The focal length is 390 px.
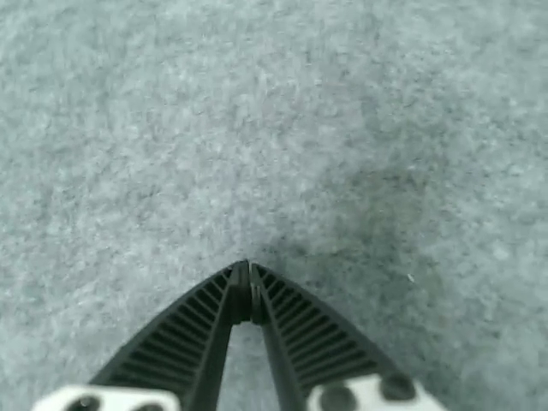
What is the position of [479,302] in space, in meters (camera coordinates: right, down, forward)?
(0.081, 0.038, 0.152)

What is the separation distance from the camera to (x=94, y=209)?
0.547 feet

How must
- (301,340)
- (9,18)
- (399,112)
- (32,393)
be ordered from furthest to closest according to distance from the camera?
(9,18)
(399,112)
(32,393)
(301,340)

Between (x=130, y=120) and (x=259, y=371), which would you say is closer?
(x=259, y=371)

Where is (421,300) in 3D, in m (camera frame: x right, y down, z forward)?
(0.059, 0.037, 0.153)

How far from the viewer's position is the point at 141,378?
0.262 ft

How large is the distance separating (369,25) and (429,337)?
14.6cm

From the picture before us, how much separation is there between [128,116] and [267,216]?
0.080m

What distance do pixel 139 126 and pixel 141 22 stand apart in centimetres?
5.7

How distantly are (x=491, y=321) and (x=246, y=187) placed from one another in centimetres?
11.1

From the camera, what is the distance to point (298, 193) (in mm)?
167

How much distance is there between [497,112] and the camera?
17.5 centimetres

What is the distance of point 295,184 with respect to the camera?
0.552 feet

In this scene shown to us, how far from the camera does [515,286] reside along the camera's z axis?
154 millimetres

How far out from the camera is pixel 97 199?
0.551 ft

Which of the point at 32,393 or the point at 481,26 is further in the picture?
the point at 481,26

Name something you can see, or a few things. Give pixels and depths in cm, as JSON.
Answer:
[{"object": "grey felt table cover", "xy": [282, 120], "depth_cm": 17.7}]

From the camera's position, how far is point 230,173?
17.0 centimetres
